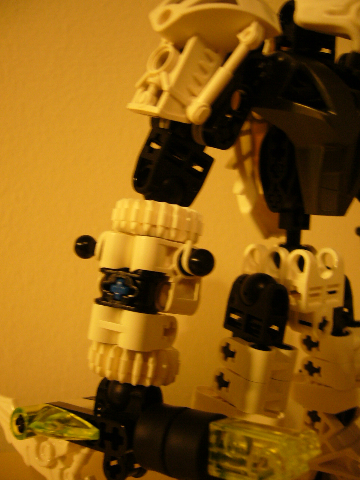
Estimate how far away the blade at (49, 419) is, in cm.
12.3
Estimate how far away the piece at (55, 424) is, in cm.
12.3
